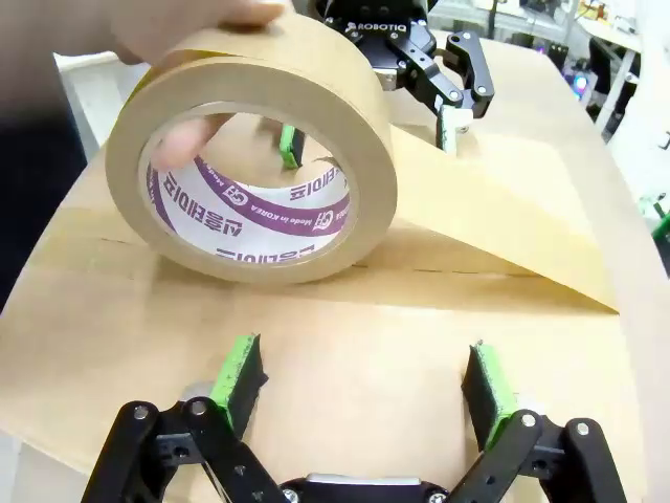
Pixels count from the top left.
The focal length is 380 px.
How much larger is the depth of the spot at (x=598, y=152) than that of the spot at (x=600, y=240)? Say it as you would aloud.
Nine centimetres.
How much larger is the depth of the spot at (x=589, y=21) than that of the spot at (x=544, y=78)? Say it as you would aloud.
Fifty-one centimetres.
How much larger is the depth of the spot at (x=498, y=21) than that of the spot at (x=652, y=324)? Say it as you would aloud.
Eighty-six centimetres.
Looking at this photo, what's the depth of the spot at (x=643, y=379)? Say it as you would aloud.
Twenty-four centimetres.
